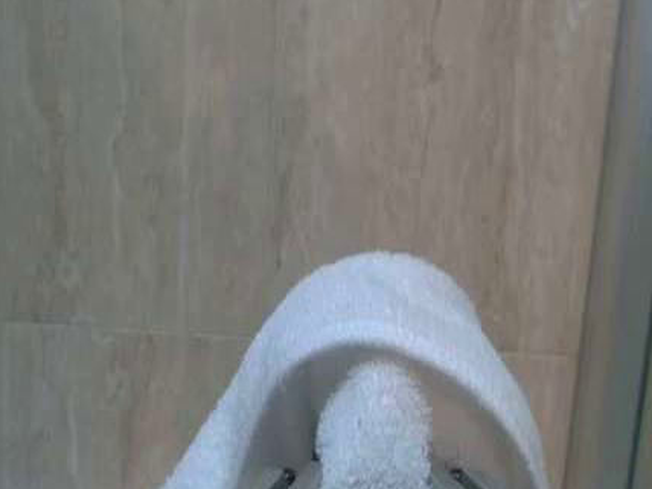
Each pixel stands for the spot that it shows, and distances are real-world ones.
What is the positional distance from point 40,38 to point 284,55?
16.4cm

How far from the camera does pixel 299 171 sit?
0.369 metres

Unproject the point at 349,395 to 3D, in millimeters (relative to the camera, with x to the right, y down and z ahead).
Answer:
(8, 38, 162)

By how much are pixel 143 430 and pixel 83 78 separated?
194 mm

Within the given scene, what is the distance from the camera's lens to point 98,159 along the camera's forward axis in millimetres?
354

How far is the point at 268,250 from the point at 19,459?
220mm

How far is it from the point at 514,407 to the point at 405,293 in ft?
0.159

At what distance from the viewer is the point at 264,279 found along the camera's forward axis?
1.219 ft

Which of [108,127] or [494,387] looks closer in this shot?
[494,387]

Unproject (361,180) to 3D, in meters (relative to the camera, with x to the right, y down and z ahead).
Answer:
(0.027, -0.036, 0.374)

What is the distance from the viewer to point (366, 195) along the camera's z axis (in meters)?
0.375

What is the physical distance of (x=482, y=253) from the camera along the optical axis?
1.275ft

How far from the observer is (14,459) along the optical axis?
1.191 feet

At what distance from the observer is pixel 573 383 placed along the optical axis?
1.298 ft

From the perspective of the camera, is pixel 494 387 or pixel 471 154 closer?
pixel 494 387

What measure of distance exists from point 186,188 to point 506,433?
0.882ft

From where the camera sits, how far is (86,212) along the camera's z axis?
35.6cm

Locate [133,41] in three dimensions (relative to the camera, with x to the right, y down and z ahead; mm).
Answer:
(-132, -104, 351)

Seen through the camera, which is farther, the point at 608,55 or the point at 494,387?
the point at 608,55

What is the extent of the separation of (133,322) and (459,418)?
27.6 centimetres

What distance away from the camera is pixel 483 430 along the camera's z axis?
0.160 metres
